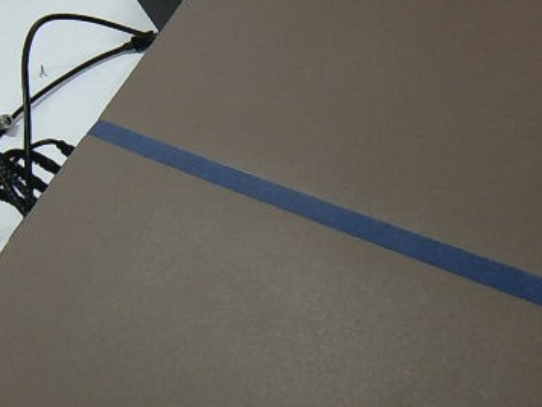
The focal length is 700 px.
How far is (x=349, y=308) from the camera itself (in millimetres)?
263

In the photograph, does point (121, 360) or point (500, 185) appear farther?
point (121, 360)

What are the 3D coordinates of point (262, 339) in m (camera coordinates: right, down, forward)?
(-0.003, 0.053, 0.270)

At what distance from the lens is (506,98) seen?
11.28 inches

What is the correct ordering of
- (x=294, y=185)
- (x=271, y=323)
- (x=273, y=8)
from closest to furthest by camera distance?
(x=271, y=323) → (x=294, y=185) → (x=273, y=8)

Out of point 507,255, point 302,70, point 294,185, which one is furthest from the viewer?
point 302,70

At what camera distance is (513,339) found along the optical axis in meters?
0.233

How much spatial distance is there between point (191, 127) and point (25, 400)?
0.146 metres

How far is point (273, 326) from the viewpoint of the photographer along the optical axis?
27.1 cm

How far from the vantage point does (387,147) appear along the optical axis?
296 millimetres

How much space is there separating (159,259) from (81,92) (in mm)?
305

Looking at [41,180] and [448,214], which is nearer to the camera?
[448,214]

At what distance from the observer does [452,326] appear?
244mm

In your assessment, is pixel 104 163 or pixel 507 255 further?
pixel 104 163

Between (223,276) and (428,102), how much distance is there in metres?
0.114

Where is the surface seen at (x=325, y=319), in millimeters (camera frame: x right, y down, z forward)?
(20, 44, 264)

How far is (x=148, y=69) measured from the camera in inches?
15.11

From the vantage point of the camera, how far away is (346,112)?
31.6 cm

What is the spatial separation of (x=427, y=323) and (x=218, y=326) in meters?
0.084

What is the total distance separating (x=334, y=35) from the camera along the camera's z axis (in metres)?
0.344

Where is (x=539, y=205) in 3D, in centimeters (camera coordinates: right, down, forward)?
(9.9, 0.1, 25.6)

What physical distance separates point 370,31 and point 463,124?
0.075m

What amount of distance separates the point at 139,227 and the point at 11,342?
7.7 cm
